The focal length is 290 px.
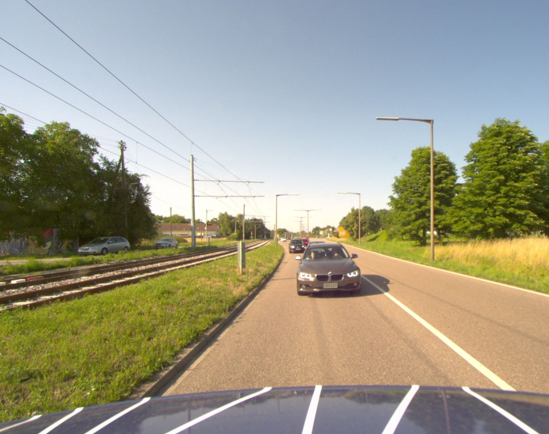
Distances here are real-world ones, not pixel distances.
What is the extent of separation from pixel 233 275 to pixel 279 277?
261 cm

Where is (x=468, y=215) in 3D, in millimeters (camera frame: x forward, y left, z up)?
(23127, -17332, 181)

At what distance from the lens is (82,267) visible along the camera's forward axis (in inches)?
623

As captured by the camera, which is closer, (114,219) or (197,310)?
(197,310)

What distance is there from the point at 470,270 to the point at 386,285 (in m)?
5.36

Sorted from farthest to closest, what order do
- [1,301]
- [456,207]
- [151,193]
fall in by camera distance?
1. [151,193]
2. [456,207]
3. [1,301]

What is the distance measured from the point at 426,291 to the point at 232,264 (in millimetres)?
8645

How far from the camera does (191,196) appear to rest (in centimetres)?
3246

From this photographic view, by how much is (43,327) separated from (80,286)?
20.9 ft

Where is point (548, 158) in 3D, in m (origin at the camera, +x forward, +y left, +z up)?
(23.68, -25.73, 5.58)

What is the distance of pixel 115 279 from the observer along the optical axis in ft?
35.9

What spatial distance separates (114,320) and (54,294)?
15.7 feet

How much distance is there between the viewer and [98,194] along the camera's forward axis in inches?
1223

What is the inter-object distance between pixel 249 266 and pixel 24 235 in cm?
2580

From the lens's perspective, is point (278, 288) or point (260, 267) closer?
point (278, 288)

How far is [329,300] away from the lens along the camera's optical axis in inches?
296

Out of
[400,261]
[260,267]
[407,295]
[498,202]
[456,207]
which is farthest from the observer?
[456,207]

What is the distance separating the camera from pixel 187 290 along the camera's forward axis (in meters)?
7.72

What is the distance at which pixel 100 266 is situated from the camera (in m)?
16.4

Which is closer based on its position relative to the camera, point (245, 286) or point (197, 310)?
point (197, 310)

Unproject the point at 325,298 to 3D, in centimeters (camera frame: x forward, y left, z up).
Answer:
(781, -150, -231)

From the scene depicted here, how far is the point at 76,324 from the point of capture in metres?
4.74

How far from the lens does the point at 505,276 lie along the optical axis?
9409 mm
